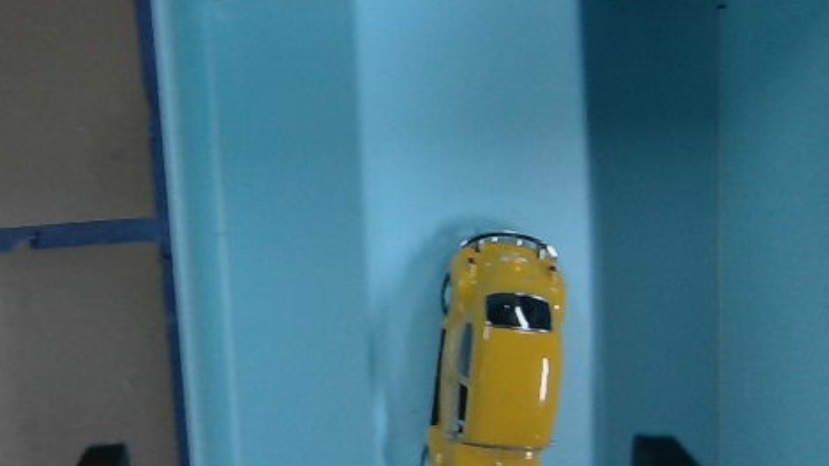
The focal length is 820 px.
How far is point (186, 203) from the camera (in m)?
0.249
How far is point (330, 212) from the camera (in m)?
0.346
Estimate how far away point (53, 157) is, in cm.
34.0
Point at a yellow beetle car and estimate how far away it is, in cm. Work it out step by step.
Location: (505, 283)
Edge pixels: (438, 370), (560, 386)
Span in the image = √((560 - 438)² + (386 - 370)²) = 123 px
True span ≈ 4.8 cm
Distance = focal length × true span / span in the image = 820 × 4.8 / 123 = 32.0 cm
